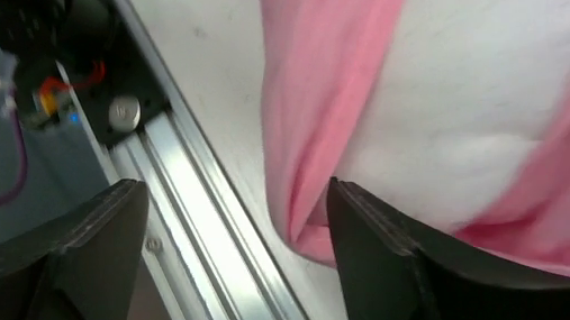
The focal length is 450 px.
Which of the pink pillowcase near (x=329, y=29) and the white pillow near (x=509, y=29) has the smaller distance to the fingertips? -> Closer one's the pink pillowcase.
